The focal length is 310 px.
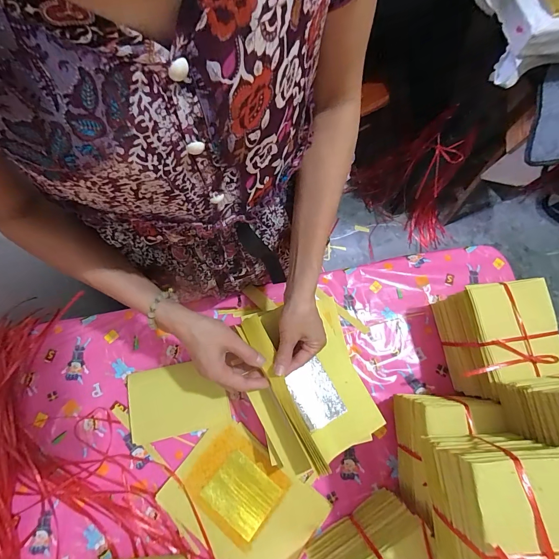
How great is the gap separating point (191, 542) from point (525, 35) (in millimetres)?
1198

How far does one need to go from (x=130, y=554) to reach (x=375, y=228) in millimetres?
1366

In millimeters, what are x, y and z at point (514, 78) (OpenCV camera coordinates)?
(574, -488, 796)

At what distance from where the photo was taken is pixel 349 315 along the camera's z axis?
587mm

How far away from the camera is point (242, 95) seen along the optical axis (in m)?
0.208

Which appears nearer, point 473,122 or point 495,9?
point 495,9

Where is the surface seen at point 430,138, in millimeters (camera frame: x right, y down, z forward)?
(519, -480, 1106)

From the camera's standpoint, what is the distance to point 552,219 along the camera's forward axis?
145.1 centimetres

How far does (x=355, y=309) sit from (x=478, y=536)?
0.363 metres

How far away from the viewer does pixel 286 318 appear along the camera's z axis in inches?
16.19

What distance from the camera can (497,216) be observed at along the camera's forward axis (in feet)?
4.932

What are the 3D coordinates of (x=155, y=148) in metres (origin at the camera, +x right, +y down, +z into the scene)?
(-0.083, -0.087, 0.215)

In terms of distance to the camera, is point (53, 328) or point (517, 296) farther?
point (53, 328)

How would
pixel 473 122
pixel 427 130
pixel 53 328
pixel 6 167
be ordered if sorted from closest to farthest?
pixel 6 167
pixel 53 328
pixel 473 122
pixel 427 130

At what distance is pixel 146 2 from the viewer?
157 mm

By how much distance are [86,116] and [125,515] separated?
22.43 inches

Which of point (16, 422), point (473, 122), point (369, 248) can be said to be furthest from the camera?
point (369, 248)

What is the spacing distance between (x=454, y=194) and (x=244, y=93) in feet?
4.596

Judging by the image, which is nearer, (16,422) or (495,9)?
(16,422)

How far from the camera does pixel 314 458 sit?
0.383 meters

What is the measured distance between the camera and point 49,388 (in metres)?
0.529

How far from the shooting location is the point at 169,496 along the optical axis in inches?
19.18

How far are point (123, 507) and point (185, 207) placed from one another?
502mm
